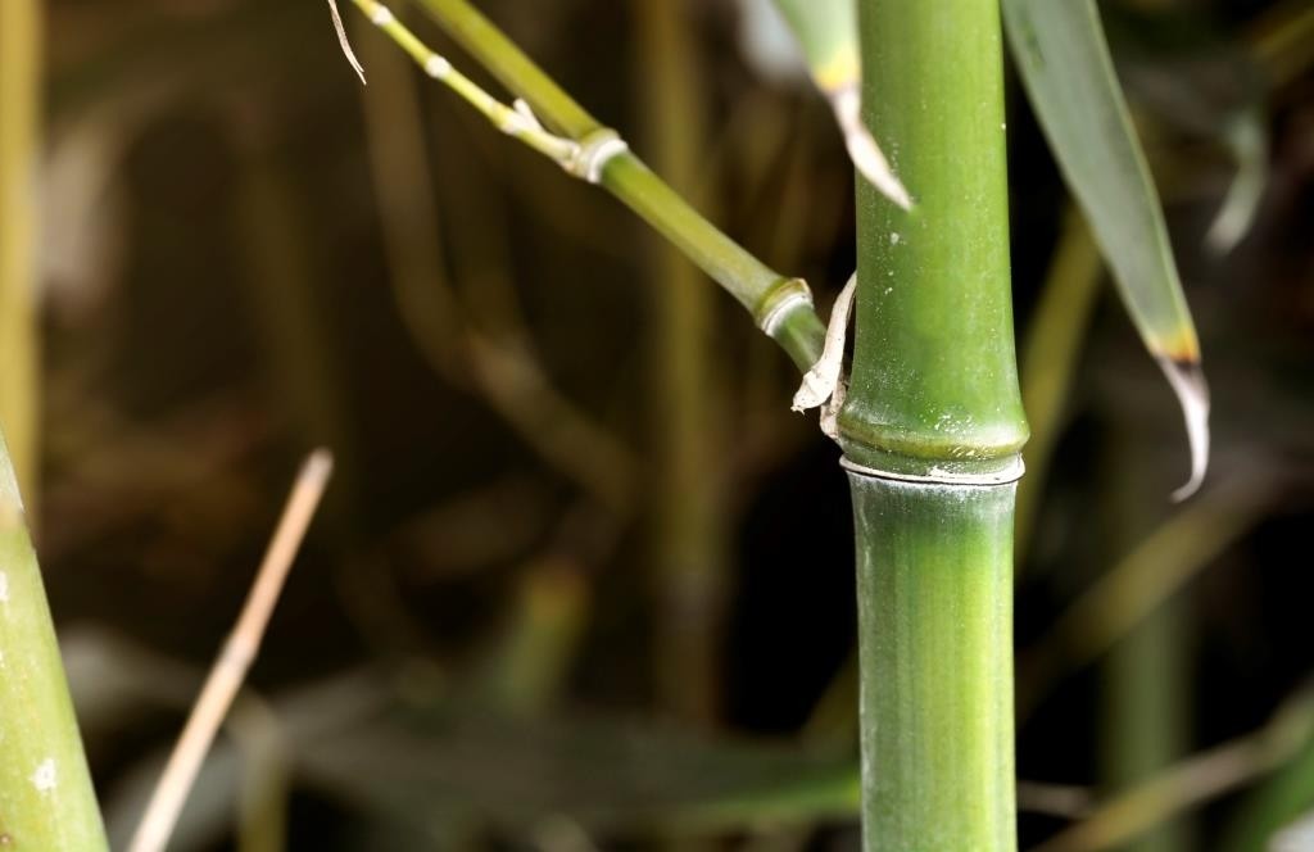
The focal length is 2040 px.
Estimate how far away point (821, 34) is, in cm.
23.1
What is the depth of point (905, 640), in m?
0.280
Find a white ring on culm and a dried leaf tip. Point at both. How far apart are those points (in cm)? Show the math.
White ring on culm: at (942, 475), depth ≈ 27.5 cm
Dried leaf tip: at (1192, 416), depth ≈ 30.1 cm
Offset across the image ≈ 4.1 cm
Depth offset = 30.1 - 27.5 = 2.6 cm
Total distance = sqrt(offset across the image^2 + depth offset^2) = sqrt(4.1^2 + 2.6^2) = 4.9 cm
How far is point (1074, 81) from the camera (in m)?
0.308
